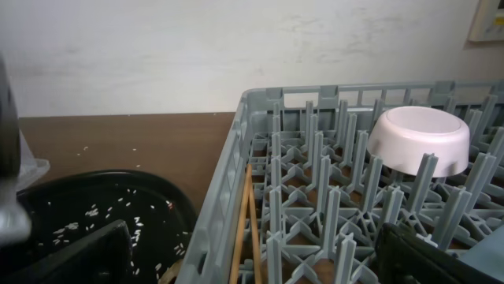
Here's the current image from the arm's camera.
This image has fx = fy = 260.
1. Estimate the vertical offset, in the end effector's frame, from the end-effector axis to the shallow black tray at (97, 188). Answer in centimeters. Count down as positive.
16.5
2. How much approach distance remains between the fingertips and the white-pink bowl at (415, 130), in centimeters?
20.9
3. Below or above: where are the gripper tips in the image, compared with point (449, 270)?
above
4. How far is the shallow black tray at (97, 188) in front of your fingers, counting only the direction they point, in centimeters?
26.3
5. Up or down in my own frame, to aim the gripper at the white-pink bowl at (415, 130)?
down
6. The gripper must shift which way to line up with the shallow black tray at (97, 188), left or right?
left
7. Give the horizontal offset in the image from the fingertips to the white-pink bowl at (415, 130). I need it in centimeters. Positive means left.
-19.5
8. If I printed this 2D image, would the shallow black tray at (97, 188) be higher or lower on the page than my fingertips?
higher
